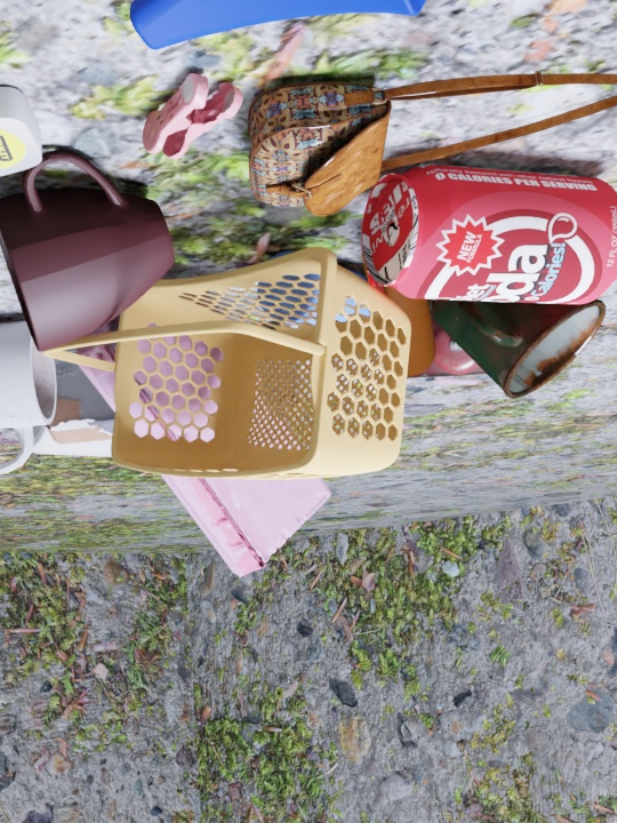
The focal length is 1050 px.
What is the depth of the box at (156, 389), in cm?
90.9
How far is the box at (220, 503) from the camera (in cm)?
79.1
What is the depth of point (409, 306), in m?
0.699
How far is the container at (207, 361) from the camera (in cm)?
63.4
